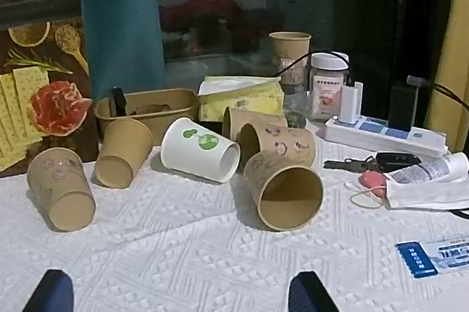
Question: Does the printed brown cup at pixel [297, 144] sit sideways between the plain brown paper cup at pixel [129, 141] and the image's right edge?
Answer: yes

Question: If the plain brown paper cup at pixel [129, 141] should be pushed away from the printed brown cup at pixel [297, 144], do the fingers go on its right or left side in the camera image?
Answer: right

